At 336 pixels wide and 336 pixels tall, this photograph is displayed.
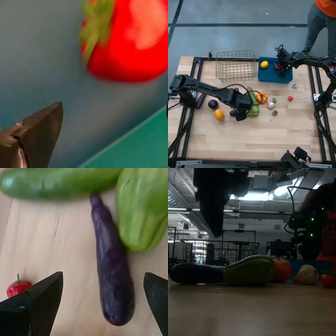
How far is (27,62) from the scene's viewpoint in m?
0.139

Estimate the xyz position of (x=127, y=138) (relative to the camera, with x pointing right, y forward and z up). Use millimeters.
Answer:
(45, 152, -56)

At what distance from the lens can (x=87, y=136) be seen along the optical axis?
15.2cm

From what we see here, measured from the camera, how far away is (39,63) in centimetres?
14.0

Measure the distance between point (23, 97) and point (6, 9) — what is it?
0.076 metres

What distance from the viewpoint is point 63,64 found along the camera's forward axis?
142 mm

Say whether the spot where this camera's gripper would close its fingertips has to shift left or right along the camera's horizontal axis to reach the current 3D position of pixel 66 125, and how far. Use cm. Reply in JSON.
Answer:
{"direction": "left", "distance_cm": 3.8}

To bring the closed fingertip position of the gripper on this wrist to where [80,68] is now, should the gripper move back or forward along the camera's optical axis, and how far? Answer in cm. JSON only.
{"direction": "forward", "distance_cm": 3.6}

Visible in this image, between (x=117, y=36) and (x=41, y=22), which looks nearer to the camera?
(x=117, y=36)

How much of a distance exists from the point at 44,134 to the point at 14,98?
72 mm

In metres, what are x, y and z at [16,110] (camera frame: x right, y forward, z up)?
(-0.061, 0.144, -0.024)

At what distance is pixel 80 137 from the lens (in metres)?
0.152

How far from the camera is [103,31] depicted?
0.300 feet

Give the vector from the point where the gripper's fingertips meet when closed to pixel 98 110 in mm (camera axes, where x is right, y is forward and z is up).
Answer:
(-6, 43, -8)

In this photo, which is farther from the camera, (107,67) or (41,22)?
(41,22)

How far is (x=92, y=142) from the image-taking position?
153 mm

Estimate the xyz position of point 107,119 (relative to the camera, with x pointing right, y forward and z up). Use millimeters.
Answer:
(25, 152, -36)

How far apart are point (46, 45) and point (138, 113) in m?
0.112

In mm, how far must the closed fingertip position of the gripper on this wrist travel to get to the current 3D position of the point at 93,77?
47

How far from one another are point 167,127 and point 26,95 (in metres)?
0.136

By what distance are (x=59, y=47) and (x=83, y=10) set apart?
40 millimetres

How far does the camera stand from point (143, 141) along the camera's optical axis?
0.464ft

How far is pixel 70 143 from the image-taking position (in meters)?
0.152

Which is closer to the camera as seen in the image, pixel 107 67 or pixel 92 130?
pixel 107 67

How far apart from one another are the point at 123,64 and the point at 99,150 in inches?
4.03
